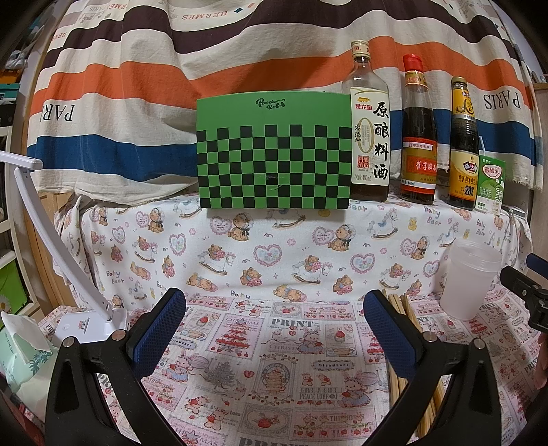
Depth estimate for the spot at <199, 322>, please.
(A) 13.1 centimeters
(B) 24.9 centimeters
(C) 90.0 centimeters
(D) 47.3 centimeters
B
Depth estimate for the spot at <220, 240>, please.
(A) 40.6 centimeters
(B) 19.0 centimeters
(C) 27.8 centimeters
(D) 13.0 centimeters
C
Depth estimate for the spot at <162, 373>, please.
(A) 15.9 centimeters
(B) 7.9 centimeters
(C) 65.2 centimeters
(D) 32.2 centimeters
A
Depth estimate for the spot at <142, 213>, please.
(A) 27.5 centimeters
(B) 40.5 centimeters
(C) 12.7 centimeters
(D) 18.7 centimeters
A
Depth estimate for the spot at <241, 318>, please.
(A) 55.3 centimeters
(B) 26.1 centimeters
B
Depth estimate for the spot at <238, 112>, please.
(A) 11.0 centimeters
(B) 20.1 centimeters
B
